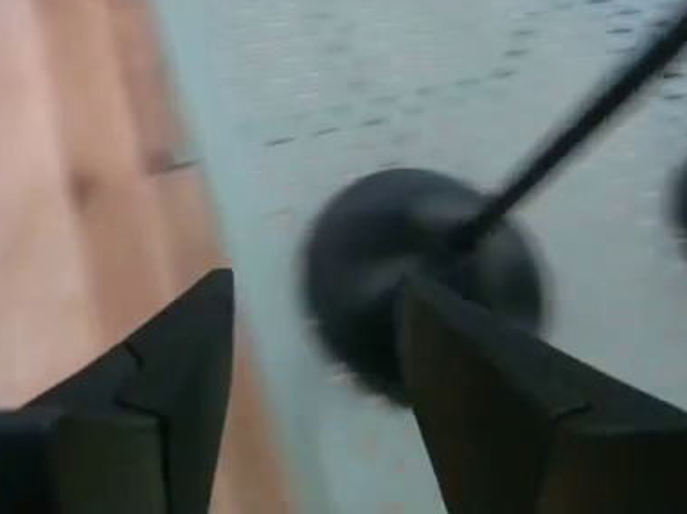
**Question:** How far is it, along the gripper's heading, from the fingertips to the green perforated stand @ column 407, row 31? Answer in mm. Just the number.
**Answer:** 121

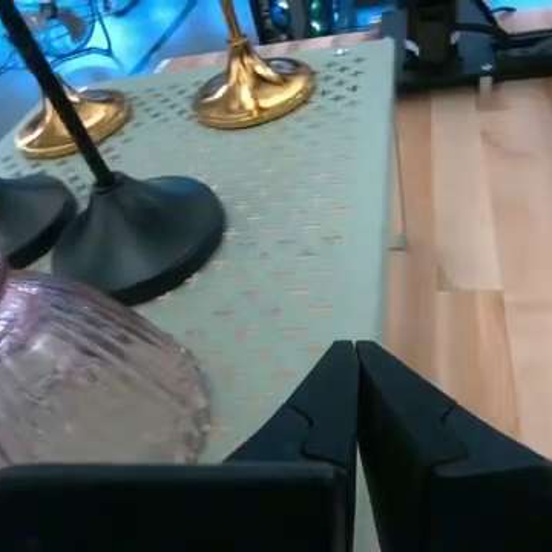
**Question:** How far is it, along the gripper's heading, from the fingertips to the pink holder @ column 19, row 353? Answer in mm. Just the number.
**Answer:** 6

